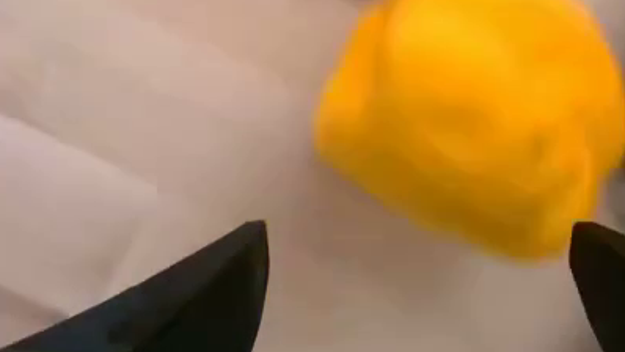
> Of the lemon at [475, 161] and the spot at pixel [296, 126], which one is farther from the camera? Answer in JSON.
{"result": "spot at pixel [296, 126]"}
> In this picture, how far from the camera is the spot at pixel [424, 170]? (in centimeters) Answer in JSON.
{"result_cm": 10.8}
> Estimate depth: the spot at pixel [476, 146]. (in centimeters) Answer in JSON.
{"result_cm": 10.3}
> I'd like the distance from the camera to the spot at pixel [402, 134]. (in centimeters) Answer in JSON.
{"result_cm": 10.5}
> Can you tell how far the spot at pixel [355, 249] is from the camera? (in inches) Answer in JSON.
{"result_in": 6.6}
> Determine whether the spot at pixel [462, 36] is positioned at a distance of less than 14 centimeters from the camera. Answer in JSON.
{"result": true}
